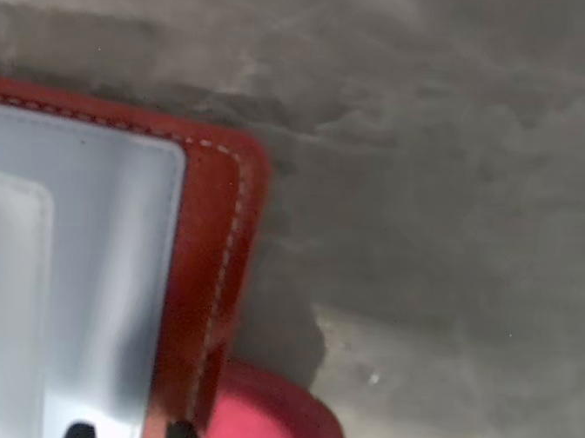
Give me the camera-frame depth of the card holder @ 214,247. about 0.102 m
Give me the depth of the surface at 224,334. about 0.108 m
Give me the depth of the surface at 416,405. about 0.121 m
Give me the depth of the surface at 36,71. about 0.088 m
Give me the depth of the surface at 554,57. about 0.099 m
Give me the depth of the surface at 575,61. about 0.100 m
